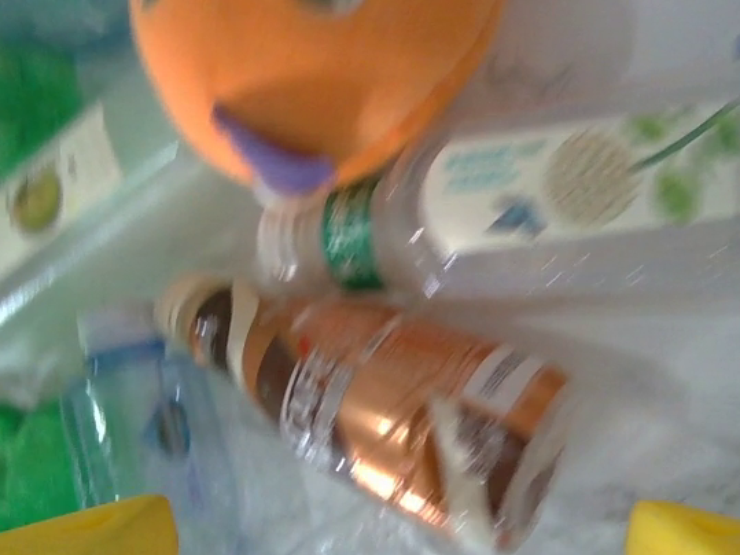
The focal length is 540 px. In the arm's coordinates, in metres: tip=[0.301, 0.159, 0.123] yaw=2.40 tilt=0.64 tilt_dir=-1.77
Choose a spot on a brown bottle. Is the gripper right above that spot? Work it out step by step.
Brown bottle: at (398, 411)
Where the gripper would land: (468, 478)
Offset right in the picture ~ -0.020 m
Offset up in the picture ~ 0.016 m
Picture right, in the arm's axes = (cos(yaw), sin(yaw)) = (cos(2.40), sin(2.40)) = (-0.737, 0.675)
Picture up, in the arm's axes = (-sin(yaw), cos(yaw)) = (-0.675, -0.737)
Move = offset right * picture right + offset up * picture up = -0.020 * (-0.737, 0.675) + 0.016 * (-0.675, -0.737) = (0.004, -0.025) m
Goal = tip + move = (0.301, 0.159) + (0.004, -0.025) = (0.305, 0.134) m
Length of the move = sqrt(0.004**2 + (-0.025)**2) = 0.025 m
Lined up (within 0.02 m)? 0.025 >= 0.02, so no
